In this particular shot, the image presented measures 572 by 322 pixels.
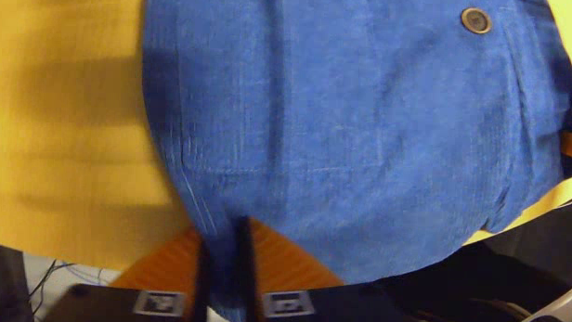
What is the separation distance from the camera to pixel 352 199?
143mm

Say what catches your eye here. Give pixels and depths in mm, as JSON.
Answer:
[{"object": "yellow worktop", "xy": [1, 58], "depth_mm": 101}, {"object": "blue garment", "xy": [337, 58], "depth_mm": 136}]

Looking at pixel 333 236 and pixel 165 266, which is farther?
pixel 333 236

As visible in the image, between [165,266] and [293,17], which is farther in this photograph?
[293,17]

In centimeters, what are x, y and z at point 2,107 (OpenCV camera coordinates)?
(-15.5, -2.8, 10.6)

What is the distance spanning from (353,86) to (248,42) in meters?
0.056

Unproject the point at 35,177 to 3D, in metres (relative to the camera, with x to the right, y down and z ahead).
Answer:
(-0.128, 0.015, 0.115)

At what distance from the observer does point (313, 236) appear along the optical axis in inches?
5.63

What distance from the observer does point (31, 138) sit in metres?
0.112

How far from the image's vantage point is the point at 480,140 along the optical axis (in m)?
0.163

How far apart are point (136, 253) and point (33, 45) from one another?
14.1 cm

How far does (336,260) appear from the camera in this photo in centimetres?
14.8

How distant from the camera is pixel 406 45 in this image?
14.5cm

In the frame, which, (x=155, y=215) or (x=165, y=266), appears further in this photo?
(x=155, y=215)

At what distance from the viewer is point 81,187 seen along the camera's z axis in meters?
0.121

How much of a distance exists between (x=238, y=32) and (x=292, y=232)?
0.361 feet

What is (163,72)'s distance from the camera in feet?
0.391

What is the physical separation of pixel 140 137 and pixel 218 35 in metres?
0.065
